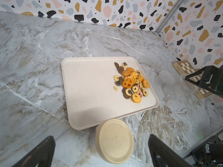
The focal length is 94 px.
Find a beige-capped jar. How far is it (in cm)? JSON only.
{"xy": [114, 140], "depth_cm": 19.3}
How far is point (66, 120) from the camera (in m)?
0.286
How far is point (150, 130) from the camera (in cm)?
34.8
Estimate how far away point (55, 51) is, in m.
0.387
